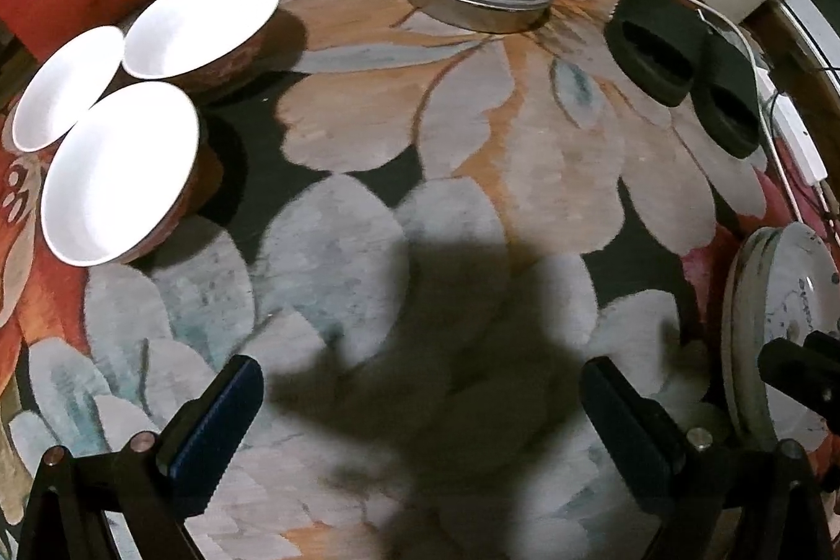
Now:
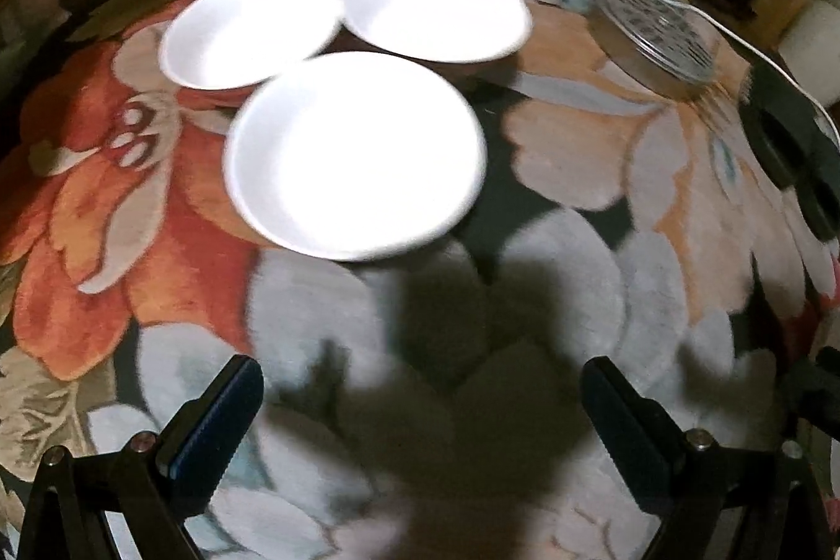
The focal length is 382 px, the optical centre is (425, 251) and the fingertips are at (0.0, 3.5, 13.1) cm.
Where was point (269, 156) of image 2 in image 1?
[71, 198]
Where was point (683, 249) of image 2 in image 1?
[500, 191]
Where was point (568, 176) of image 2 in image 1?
[343, 142]
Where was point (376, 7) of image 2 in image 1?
[154, 36]
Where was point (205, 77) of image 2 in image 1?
[51, 134]
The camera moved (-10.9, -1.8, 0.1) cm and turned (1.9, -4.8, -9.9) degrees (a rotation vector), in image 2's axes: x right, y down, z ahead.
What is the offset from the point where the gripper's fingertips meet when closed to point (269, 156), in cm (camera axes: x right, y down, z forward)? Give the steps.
In image 1: (71, 198)
Lens distortion: too large to triangulate
Depth ≈ 16.5 cm
Right of the camera ≈ -7.3 cm
Down from the camera ≈ -4.5 cm
From the fingertips = (right, down, depth) − fingertips = (-7.3, -4.5, 16.5) − (0.0, 3.5, 13.1) = (-7.3, -8.0, 3.4) cm
Would the fingertips close on that exact spot? no
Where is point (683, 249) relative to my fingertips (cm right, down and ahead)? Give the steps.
In image 1: (500, 191)
Lens distortion: too large to triangulate
Depth ≈ 21.9 cm
Right of the camera ≈ 17.7 cm
Down from the camera ≈ -0.1 cm
From the fingertips = (right, down, depth) − fingertips = (17.7, -0.1, 21.9) − (0.0, 3.5, 13.1) = (17.7, -3.6, 8.8) cm
Would the fingertips close on that exact spot? no
